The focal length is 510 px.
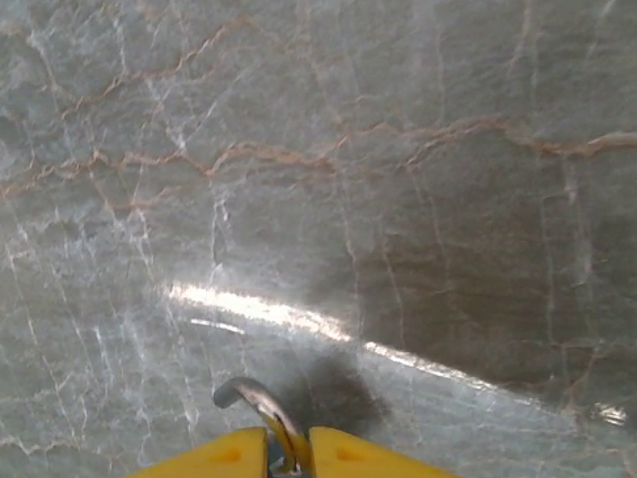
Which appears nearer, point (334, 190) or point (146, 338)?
point (334, 190)

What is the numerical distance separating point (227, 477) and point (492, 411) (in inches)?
2.51

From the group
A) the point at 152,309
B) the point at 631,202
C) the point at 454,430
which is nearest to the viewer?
the point at 631,202

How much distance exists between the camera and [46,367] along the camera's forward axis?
6.09 inches

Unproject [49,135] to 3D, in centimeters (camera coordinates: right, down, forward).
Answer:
(-7.1, -2.7, 13.2)

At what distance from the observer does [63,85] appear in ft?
0.42

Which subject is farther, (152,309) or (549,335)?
(152,309)

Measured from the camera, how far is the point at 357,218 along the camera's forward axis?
11.0 centimetres

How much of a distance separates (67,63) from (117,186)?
32 millimetres

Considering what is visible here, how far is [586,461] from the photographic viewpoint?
106mm

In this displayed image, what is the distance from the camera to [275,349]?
12.4 centimetres

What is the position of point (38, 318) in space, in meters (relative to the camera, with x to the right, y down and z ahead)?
(-0.086, 0.024, 0.150)

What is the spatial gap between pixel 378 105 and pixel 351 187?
17 mm

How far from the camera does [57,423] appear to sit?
6.28 inches

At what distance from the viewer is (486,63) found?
9.5 cm

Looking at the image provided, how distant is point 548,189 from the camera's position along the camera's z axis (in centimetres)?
9.7

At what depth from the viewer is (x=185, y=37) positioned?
113 millimetres

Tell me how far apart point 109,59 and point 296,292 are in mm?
71

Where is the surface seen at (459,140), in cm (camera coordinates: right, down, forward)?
(2.7, -1.9, 10.0)

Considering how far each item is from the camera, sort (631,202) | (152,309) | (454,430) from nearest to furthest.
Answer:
(631,202) < (454,430) < (152,309)

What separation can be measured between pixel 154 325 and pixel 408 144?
8.2cm

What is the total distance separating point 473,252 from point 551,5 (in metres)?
0.04
